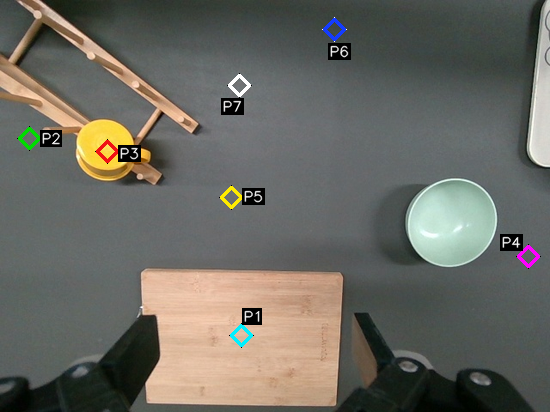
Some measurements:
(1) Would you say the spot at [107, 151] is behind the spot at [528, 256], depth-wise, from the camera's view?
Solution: no
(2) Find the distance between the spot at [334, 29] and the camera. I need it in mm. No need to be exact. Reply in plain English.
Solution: The camera sees the spot at [334, 29] at a depth of 512 millimetres.
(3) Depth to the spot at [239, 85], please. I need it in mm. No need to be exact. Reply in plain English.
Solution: The distance between the camera and the spot at [239, 85] comes out to 521 millimetres.
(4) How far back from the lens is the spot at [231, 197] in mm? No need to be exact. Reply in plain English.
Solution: The range from the camera to the spot at [231, 197] is 542 millimetres.
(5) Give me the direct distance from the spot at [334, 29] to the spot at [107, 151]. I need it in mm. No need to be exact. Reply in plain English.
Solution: The estimated distance from the spot at [107, 151] to the spot at [334, 29] is 378 millimetres.
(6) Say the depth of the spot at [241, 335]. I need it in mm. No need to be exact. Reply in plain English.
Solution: Judging by eye, the spot at [241, 335] is 559 millimetres from the camera.
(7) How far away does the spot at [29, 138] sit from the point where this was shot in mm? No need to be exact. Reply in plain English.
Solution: The picture puts the spot at [29, 138] at a depth of 527 millimetres.
